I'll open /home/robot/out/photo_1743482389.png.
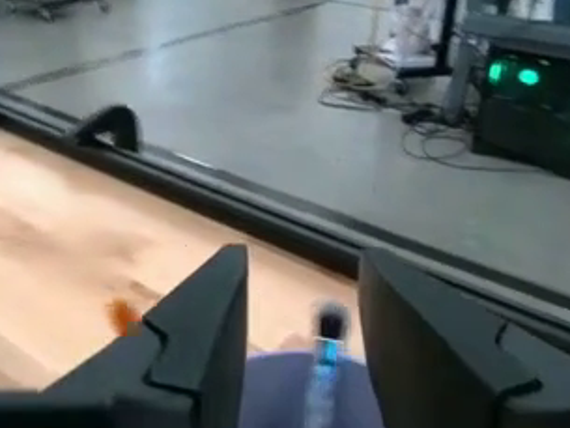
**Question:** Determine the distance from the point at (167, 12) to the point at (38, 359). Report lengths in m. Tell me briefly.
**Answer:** Around 5.00 m.

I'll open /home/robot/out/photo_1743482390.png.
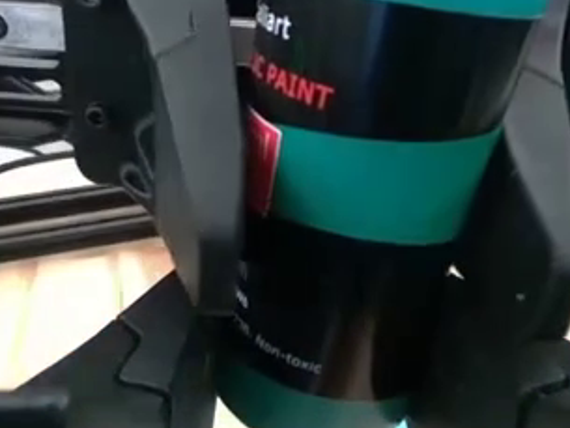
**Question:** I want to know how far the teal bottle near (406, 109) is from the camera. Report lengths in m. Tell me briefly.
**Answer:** Approximately 0.07 m.

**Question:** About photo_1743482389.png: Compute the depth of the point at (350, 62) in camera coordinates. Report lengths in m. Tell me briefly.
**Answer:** 3.92 m or so.

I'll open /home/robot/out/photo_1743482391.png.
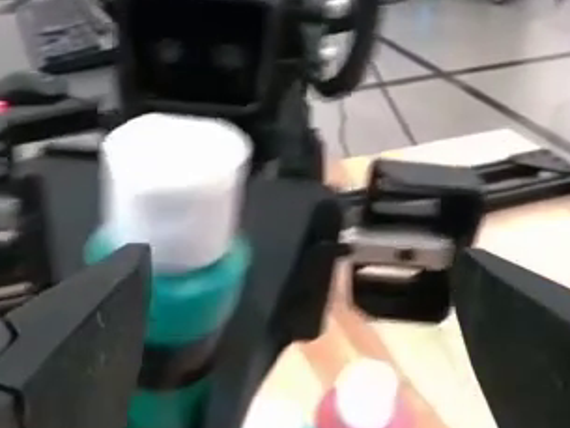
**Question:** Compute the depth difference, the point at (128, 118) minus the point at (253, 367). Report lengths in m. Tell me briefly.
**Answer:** 0.05 m farther.

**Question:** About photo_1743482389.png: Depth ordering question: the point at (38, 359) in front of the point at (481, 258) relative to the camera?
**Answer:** Yep.

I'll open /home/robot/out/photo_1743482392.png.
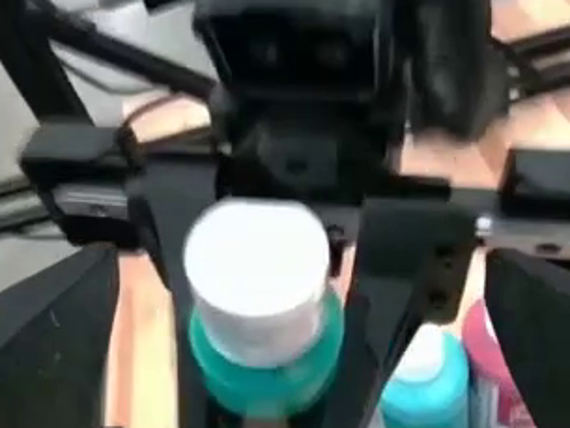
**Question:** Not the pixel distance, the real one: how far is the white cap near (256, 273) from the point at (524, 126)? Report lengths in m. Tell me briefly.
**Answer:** That's roughly 0.54 m.

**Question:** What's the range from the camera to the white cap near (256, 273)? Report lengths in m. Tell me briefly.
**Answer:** That's 0.11 m.

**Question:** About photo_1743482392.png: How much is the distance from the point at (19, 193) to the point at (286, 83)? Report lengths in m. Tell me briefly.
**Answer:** It comes to 0.59 m.

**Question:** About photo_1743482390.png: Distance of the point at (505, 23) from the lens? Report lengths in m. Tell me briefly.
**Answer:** Looks like 0.07 m.

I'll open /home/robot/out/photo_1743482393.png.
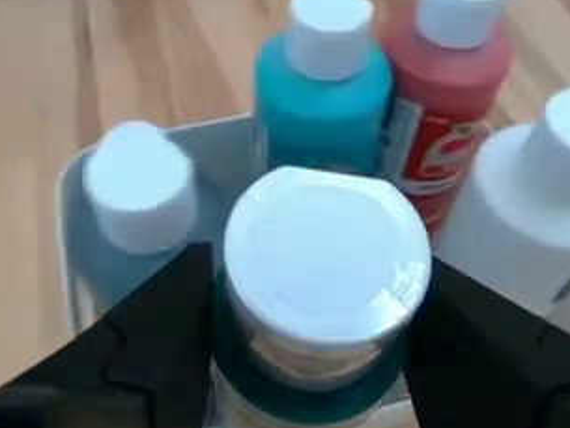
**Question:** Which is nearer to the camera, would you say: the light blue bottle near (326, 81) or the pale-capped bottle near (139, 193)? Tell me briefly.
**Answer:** I'd say the pale-capped bottle.

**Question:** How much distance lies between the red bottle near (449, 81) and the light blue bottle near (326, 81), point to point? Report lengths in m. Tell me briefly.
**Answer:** approx 0.05 m

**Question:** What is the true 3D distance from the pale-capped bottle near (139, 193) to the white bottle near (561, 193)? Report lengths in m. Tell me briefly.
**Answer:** approx 0.11 m

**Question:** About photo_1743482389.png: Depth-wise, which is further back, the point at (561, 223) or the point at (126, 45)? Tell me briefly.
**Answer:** The point at (126, 45), by depth.

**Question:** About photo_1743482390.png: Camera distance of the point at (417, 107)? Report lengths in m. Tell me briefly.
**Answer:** It's about 0.07 m away.

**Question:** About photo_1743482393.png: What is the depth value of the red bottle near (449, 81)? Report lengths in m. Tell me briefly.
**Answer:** Approximately 0.22 m.

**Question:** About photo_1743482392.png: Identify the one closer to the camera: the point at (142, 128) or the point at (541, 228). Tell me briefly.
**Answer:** The point at (541, 228) is closer.

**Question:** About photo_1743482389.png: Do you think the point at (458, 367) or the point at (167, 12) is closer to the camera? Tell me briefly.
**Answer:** That's the point at (458, 367).

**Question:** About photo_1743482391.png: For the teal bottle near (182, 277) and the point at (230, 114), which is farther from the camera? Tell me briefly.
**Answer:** The point at (230, 114) lies farther out.

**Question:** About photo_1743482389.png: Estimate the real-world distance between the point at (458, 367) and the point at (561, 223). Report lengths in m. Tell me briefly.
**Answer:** 2.48 m

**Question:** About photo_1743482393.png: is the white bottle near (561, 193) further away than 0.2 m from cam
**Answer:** Nope.

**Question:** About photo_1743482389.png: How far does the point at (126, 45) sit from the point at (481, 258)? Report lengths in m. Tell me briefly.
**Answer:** Straight line: 2.87 m.

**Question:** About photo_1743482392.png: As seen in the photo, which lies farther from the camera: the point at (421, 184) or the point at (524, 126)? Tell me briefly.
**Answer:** That's the point at (524, 126).

